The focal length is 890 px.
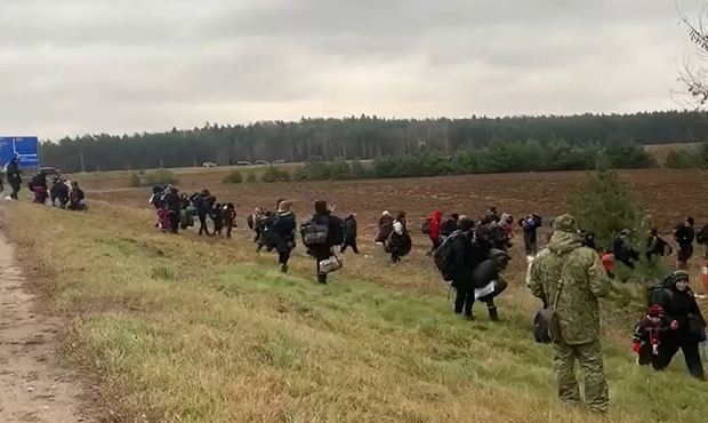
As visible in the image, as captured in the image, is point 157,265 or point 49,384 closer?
point 49,384

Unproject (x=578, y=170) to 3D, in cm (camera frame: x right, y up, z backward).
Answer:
(1865, 337, -7388)

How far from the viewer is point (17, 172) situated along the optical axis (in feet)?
112

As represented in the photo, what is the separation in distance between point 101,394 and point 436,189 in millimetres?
59413

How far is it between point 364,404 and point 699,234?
20.5 meters

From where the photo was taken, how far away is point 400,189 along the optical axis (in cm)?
6769

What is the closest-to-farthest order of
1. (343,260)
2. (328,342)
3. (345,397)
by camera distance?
(345,397), (328,342), (343,260)

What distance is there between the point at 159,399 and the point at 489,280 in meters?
8.77

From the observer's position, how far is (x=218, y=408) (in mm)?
5863

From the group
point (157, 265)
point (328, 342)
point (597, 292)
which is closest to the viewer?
point (597, 292)

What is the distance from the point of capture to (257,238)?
26328 millimetres

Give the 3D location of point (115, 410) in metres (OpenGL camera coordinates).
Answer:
(-1.65, -1.38, -6.15)

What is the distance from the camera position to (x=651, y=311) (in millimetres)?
11602

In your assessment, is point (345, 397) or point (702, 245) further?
point (702, 245)

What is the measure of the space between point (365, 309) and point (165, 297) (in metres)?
4.29

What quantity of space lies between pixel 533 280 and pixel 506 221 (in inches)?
713

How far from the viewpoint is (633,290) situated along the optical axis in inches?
708

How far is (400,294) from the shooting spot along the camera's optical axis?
16672 millimetres

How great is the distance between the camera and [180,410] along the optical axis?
5852 mm

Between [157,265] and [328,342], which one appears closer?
[328,342]

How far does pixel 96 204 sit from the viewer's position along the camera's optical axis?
141 feet

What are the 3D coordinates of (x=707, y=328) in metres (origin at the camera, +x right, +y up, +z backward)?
(5.32, -1.76, -13.39)

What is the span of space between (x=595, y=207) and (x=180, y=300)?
40.8 ft
